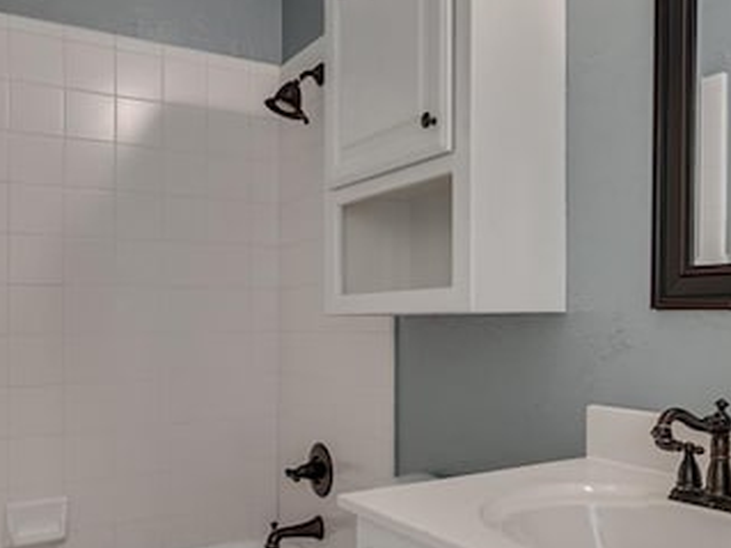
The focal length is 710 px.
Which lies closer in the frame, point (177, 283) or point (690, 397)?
point (690, 397)

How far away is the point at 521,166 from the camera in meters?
1.38

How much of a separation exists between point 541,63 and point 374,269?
59 cm

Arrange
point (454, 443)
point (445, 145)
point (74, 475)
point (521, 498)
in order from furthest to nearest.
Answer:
point (74, 475) > point (454, 443) > point (445, 145) > point (521, 498)

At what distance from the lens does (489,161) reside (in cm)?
134

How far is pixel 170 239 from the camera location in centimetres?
240

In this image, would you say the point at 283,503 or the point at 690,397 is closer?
the point at 690,397

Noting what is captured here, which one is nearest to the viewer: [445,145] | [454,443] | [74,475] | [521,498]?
[521,498]

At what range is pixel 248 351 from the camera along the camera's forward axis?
2.52 metres

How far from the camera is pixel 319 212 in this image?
2.35 m

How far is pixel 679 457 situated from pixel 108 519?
1.78 metres

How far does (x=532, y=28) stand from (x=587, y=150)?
0.26m

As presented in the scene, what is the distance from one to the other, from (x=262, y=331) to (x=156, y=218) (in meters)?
0.54

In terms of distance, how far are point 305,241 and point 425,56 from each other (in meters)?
1.12

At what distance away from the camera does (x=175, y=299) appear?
240 cm

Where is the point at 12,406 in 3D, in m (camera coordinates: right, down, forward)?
(-1.07, 0.40, 2.11)

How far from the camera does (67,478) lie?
7.15 ft

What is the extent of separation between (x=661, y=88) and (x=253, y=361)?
168cm

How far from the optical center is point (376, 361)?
2.03 metres

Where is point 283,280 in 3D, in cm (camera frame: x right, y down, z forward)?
(-30, 3, 258)

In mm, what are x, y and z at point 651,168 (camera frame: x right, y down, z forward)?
(510, -185, 1289)

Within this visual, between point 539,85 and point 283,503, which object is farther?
point 283,503

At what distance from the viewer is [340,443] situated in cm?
218
